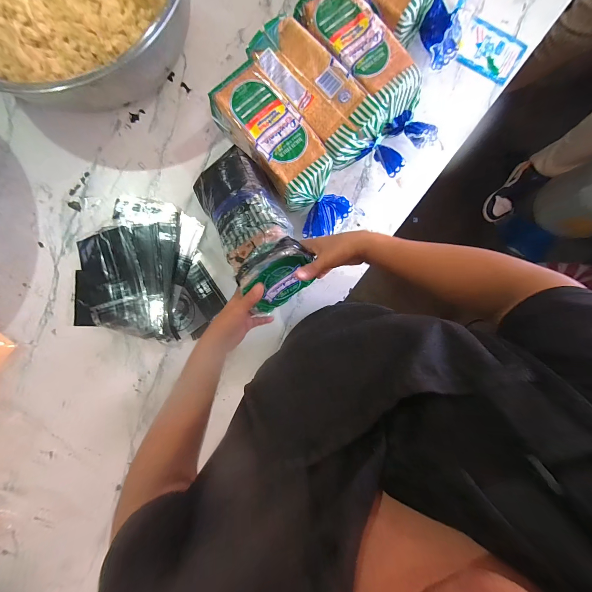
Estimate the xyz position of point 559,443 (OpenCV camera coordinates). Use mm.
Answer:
(138, 77, 133)

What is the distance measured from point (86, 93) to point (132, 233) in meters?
0.297

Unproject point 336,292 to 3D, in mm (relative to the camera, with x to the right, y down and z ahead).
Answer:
(95, -8, 590)

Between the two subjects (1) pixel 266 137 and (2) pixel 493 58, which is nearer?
(1) pixel 266 137

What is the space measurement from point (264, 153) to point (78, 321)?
0.548 m

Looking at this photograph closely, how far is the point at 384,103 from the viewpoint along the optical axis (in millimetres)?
496

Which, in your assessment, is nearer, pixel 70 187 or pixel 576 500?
pixel 576 500

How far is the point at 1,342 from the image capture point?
21.55 inches

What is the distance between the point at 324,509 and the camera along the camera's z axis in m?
0.161

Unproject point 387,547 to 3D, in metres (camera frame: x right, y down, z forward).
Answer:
(0.050, 0.137, 0.139)

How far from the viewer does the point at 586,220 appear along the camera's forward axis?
993 mm

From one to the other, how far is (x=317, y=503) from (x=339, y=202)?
20.59 inches

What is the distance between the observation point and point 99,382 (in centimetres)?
57.5

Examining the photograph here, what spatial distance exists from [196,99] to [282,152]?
0.289 metres

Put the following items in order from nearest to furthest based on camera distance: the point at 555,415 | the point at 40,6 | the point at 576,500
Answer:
the point at 576,500, the point at 555,415, the point at 40,6

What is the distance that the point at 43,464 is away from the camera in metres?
0.575

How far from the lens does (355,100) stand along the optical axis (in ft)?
1.579

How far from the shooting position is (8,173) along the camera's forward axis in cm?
58.8

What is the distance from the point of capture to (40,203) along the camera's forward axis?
1.907 feet

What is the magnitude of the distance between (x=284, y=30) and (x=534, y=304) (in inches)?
24.54

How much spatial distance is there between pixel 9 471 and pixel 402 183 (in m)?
1.111

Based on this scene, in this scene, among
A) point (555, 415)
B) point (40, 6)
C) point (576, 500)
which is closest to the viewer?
point (576, 500)

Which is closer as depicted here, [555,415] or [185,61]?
[555,415]
